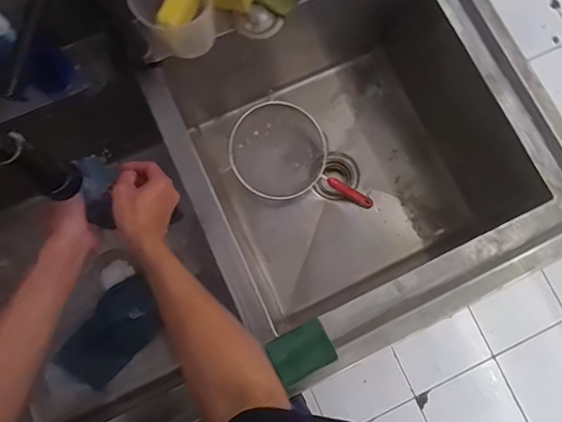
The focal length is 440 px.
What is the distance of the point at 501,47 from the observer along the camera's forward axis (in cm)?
71.4

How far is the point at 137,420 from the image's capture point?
0.656m

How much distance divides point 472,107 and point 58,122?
2.831 feet

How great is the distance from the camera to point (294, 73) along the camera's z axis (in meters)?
1.085

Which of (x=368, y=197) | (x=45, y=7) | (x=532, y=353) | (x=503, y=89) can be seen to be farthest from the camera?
(x=532, y=353)

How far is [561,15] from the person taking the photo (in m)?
1.607

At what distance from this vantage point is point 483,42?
0.727m

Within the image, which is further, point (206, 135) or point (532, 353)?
point (532, 353)

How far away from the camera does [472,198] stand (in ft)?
3.117

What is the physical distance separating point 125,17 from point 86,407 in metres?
0.785

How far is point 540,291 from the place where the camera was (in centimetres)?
143.7

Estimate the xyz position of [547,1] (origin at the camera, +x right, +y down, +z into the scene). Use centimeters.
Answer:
(104.6, -82.1, 161.5)

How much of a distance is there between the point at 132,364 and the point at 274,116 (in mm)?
632

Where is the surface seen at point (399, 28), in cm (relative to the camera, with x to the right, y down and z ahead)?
(28.9, -44.2, 102.3)

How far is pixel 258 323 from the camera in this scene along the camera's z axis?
2.135 feet

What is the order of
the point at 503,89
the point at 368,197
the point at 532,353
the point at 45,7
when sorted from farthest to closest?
the point at 532,353 → the point at 368,197 → the point at 503,89 → the point at 45,7

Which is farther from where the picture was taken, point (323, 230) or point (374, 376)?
point (374, 376)

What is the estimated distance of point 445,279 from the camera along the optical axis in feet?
2.200

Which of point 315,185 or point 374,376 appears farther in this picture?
point 374,376

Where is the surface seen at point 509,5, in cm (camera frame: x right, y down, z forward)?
(88.2, -78.9, 159.5)

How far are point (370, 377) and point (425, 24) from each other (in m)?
1.074

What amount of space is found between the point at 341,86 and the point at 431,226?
1.301 feet

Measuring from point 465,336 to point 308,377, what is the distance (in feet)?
3.172
